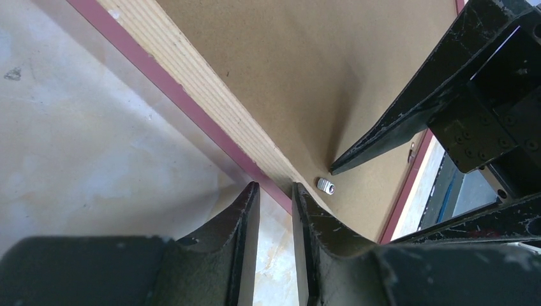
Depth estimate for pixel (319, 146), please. I'd say 179 mm.
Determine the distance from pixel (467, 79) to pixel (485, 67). Looks like 10 mm.
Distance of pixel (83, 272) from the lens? 31 mm or so.
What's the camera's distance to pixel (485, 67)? About 138 mm.
